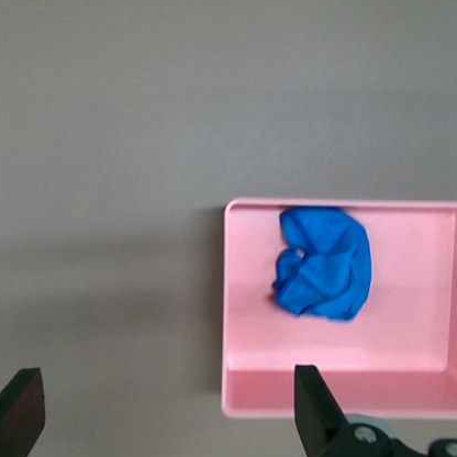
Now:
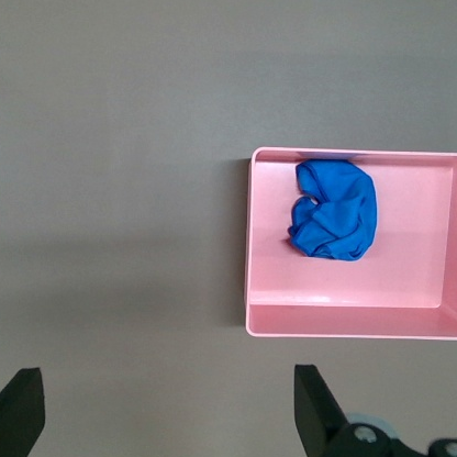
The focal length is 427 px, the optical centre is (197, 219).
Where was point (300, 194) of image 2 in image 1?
[285, 245]
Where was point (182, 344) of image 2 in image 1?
[155, 414]
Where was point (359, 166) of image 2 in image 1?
[350, 213]
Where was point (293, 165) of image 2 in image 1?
[276, 212]
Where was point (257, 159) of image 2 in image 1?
[233, 211]
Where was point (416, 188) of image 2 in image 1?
[415, 236]
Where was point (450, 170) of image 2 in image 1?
[453, 217]
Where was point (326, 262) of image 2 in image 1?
[316, 320]
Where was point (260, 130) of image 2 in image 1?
[239, 174]
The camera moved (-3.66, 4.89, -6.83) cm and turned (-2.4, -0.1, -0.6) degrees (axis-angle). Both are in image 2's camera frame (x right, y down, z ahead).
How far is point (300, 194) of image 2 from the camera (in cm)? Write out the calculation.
Same point in image 1: (285, 245)
Lens distortion: small
Corrected for the turn = (285, 245) rotated by (2.4, 0.1, 0.6) degrees = (285, 228)
Parallax in y = 228 - 194 = 34 px
Pixels from centre = 228 - 219 = 9 px
Depth = (focal length · move down - pixels from centre · move ahead) / parallax = (427 · 4.89 - 9 · (-6.83)) / 34 = (2088.03 - (-61.47)) / 34 = 2149.5 / 34 = 63.2 cm
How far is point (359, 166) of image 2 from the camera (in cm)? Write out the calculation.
Same point in image 1: (350, 213)
Lens distortion: small
Corrected for the turn = (350, 213) rotated by (2.4, 0.1, 0.6) degrees = (351, 197)
Parallax in y = 197 - 166 = 31 px
Pixels from centre = 197 - 219 = -22 px
Depth = (focal length · move down - pixels from centre · move ahead) / parallax = (427 · 4.89 - (-22) · (-6.83)) / 31 = (2088.03 - 150.26) / 31 = 1937.77 / 31 = 62.5 cm
